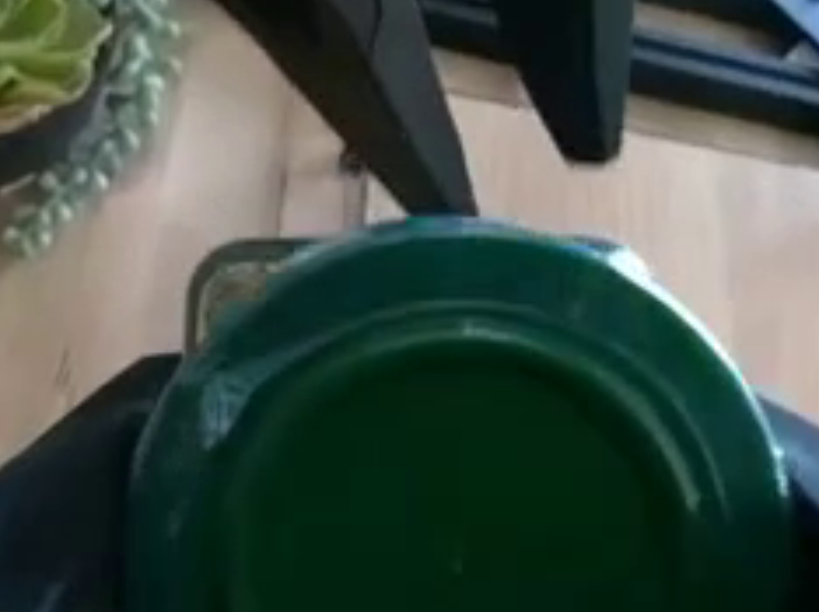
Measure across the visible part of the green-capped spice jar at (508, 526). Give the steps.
True span ≈ 4.3 cm
Endpoints: (131, 526), (789, 526)
Span in pixels = 789 - 131 = 658 px
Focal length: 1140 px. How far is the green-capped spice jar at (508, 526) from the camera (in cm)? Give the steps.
Distance = focal length * true span / span in pixels = 1140 * 4.3 / 658 = 7.4 cm
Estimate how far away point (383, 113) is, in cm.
16.3
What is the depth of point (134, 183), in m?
0.404
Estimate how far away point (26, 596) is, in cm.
6.1
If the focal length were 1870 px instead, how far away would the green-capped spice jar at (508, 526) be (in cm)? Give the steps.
Distance = focal length * true span / span in pixels = 1870 * 4.3 / 658 = 12.2 cm
